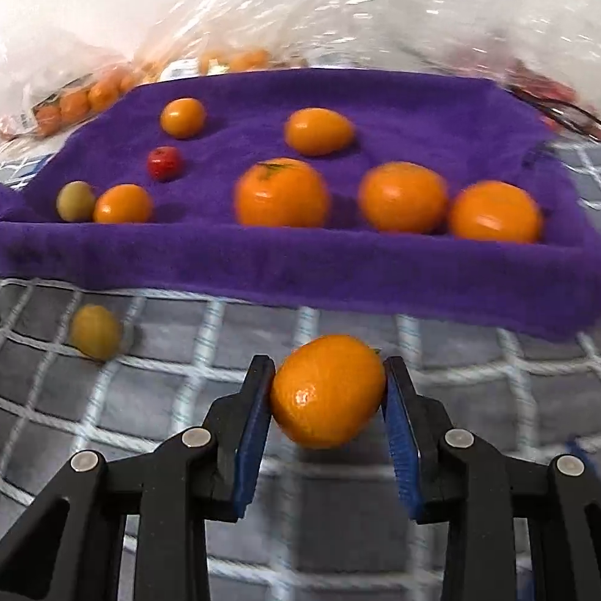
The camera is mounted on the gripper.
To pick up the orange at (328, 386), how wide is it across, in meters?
0.029
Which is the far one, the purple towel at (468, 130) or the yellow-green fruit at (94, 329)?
purple towel
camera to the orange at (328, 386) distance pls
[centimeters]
9.7
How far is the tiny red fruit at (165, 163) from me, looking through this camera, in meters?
0.224
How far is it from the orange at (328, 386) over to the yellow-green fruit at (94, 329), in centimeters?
11.0
